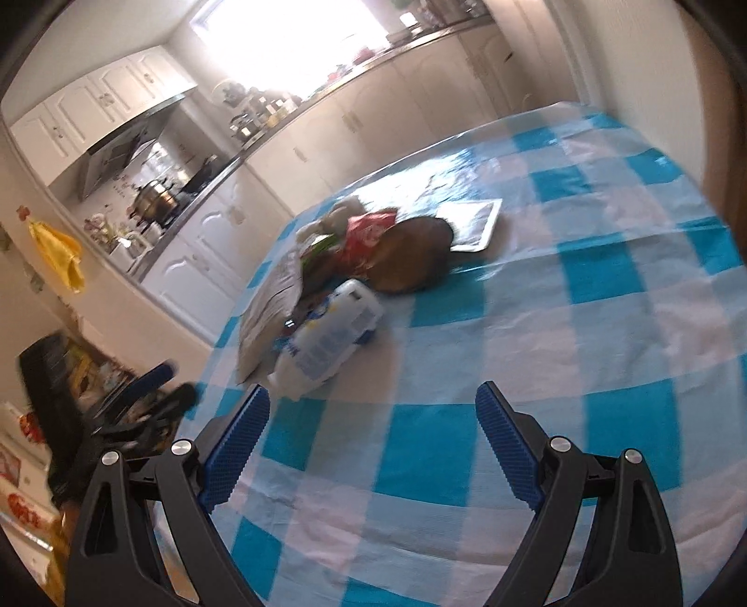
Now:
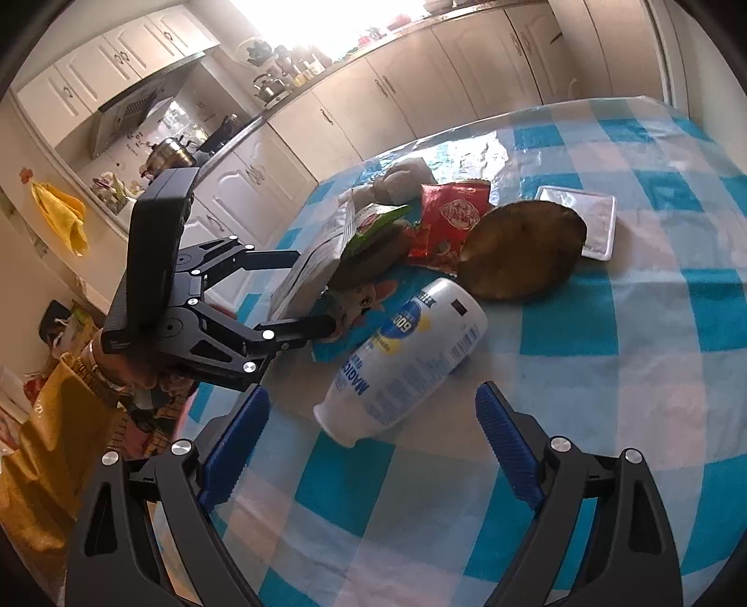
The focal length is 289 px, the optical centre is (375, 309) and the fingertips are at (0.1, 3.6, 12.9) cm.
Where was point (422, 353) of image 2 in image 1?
[331, 327]
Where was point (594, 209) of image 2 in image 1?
[479, 214]
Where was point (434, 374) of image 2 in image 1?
[342, 341]
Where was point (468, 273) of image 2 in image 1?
[373, 276]
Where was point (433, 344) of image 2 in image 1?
[338, 320]
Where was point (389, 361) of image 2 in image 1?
[310, 334]
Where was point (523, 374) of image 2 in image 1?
[411, 340]
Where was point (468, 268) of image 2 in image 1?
[373, 272]
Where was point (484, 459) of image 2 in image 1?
[384, 400]
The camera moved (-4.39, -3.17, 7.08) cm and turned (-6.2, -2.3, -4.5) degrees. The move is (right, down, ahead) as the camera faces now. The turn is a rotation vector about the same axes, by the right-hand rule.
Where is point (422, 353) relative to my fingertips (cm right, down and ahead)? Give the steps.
In image 1: (331, 327)
Lens distortion: small
Corrected for the turn = (331, 327) rotated by (6.2, 2.3, 4.5) degrees = (343, 293)
Shift in x = 343 − 422 = -79 px
Pixels from centre = 343 − 375 = -32 px
Depth = (focal length × move right − pixels from centre × move ahead) ÷ shift = (289 × (-4.39) − (-32) × 7.08) ÷ (-79) = (-1268.71 − (-226.56)) ÷ (-79) = -1042.15 ÷ (-79) = 13.2 cm
Right of the camera = (x − centre x) × depth ÷ focal length = (422 − 375) × 13.2 ÷ 289 = 2.1 cm
Down from the camera = (y − centre y) × depth ÷ focal length = (353 − 309) × 13.2 ÷ 289 = 2.0 cm
From the fingertips = (right, down, depth) − fingertips = (2.1, 2.0, 13.2) − (0.1, 3.6, 12.9) = (2.0, -1.6, 0.3) cm
Between the fingers? maybe
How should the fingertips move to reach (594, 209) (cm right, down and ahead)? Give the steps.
In image 1: (479, 214)
Lens distortion: too large to triangulate
Depth by eye ≈ 15.0 cm
Right of the camera ≈ 15.4 cm
Down from the camera ≈ -7.0 cm
From the fingertips = (right, down, depth) − fingertips = (15.4, -7.0, 15.0) − (0.1, 3.6, 12.9) = (15.3, -10.6, 2.1) cm
Between the fingers? no
